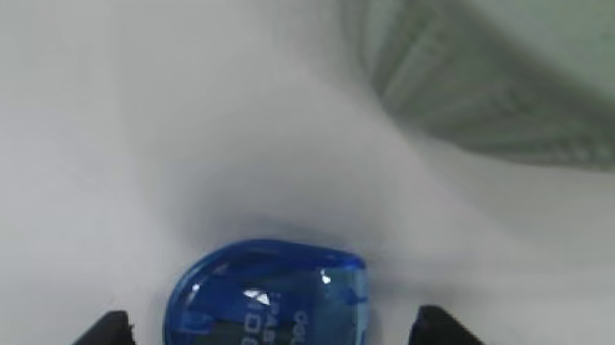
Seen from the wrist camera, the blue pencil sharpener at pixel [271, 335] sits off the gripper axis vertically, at 0.001 metres down.
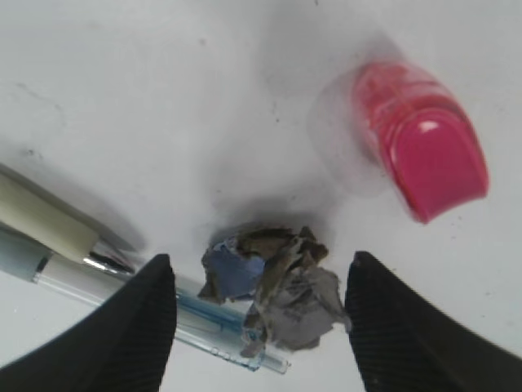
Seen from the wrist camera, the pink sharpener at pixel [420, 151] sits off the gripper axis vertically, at 0.044 metres up.
